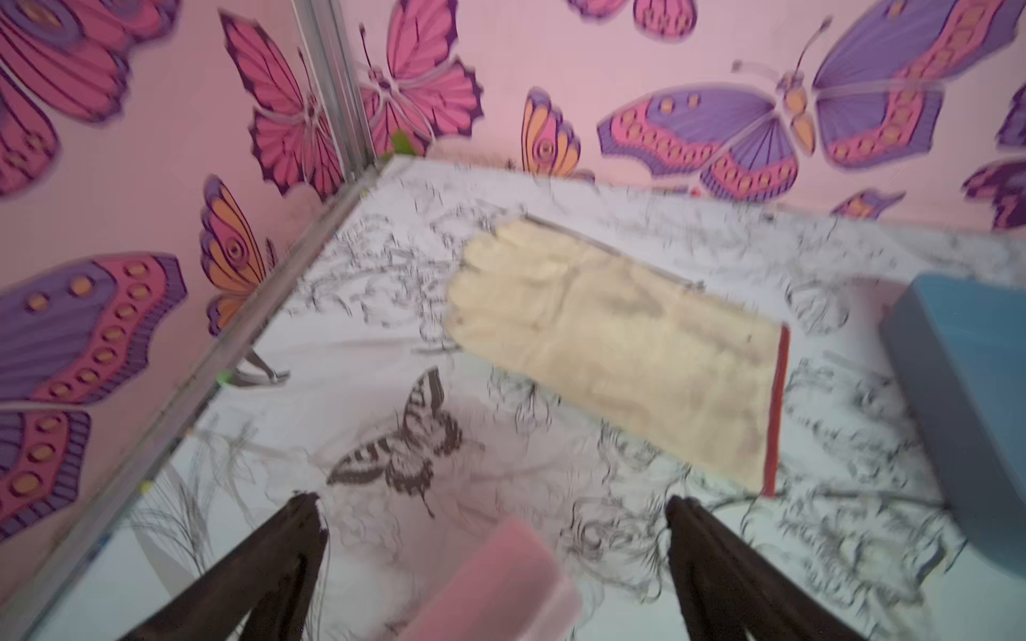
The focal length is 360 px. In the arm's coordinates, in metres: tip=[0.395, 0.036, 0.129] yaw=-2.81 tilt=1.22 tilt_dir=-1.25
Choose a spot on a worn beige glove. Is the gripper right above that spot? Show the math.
Worn beige glove: pixel (664, 359)
Spot straight below the gripper: (493, 573)
Offset right in the image ≈ 0.117 m
Offset up in the image ≈ 0.117 m
Image right, in the arm's axes = (cos(yaw), sin(yaw)) = (cos(-2.81), sin(-2.81)) = (-0.946, -0.326)
Image up, in the arm's axes = (-sin(yaw), cos(yaw)) = (0.326, -0.946)
Move = offset right × image right + offset up × image up = 0.117 × (-0.946, -0.326) + 0.117 × (0.326, -0.946) = (-0.073, -0.149) m
Goal = tip + move = (0.395, 0.036) + (-0.073, -0.149) = (0.322, -0.113) m
Distance to move = √((-0.073)² + (-0.149)²) = 0.166 m
Lined up (within 0.02 m)? 0.166 ≥ 0.02, so no
